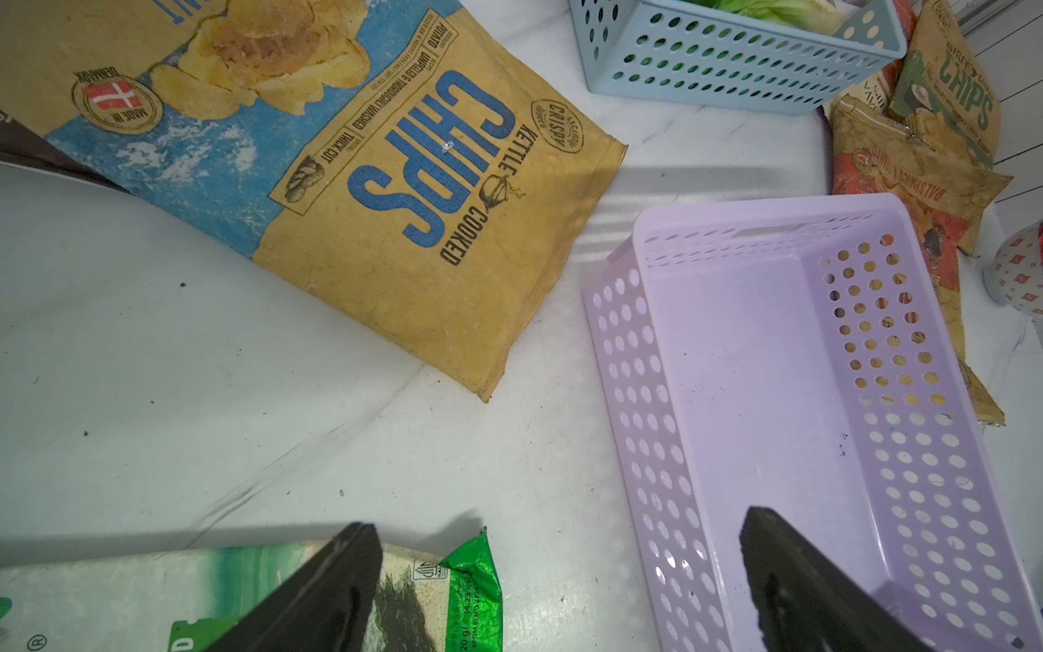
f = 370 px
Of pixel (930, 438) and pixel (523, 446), pixel (930, 438) is higher.
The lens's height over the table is 222 mm.
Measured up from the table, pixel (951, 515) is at 62 mm.
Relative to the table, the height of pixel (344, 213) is 21 mm.
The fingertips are 125 mm off the table.
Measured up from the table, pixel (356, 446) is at 0 mm.
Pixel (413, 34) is 15 mm above the table.
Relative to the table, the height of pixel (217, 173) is 19 mm.
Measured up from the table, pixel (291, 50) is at 15 mm.
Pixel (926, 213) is 19 mm above the table.
